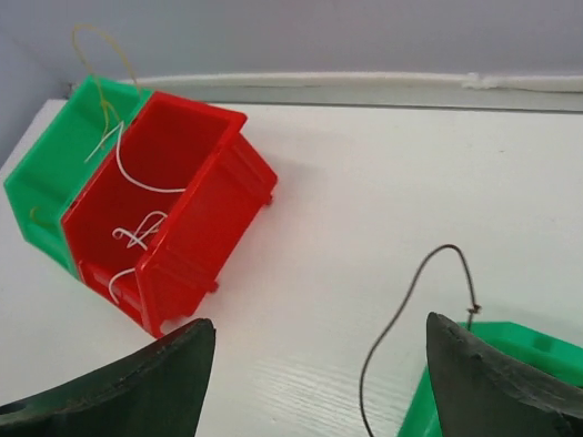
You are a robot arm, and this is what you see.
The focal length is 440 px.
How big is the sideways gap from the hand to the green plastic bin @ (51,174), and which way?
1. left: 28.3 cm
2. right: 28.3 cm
1
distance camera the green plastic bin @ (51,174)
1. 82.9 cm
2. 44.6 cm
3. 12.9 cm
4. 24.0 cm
2
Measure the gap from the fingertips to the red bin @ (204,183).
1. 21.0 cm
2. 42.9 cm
1
